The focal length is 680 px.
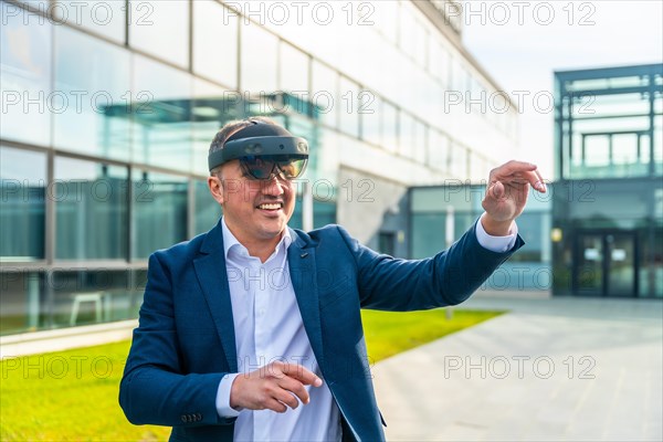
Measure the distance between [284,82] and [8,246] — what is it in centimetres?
920

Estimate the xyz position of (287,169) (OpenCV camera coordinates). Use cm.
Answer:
(-14, -16, 214)

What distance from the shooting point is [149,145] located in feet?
41.7

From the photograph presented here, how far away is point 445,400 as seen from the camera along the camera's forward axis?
7738 millimetres

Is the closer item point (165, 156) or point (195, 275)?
point (195, 275)

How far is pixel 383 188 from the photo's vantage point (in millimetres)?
24547

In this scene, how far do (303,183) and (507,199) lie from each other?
12.1 metres

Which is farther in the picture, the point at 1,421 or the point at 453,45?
the point at 453,45

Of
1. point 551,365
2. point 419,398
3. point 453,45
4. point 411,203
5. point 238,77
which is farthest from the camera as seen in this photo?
point 453,45

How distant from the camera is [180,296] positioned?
2.10 metres

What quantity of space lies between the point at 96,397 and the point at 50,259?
426 cm

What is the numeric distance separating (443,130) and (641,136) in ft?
32.0

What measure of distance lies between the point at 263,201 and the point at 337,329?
1.50 feet

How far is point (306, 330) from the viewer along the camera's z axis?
2.07 meters

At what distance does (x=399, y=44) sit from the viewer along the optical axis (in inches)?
1014

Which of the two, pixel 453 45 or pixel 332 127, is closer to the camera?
pixel 332 127

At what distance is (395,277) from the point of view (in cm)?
222

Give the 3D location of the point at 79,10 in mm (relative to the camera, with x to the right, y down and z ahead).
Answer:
(-4169, -3476, 11273)

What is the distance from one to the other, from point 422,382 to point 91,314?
6028 mm

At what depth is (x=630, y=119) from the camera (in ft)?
73.9

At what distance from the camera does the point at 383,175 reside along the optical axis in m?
24.6

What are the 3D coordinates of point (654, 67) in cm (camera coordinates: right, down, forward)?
(1006, -476, 2125)

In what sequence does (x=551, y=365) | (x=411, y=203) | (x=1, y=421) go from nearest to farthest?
(x=1, y=421) → (x=551, y=365) → (x=411, y=203)
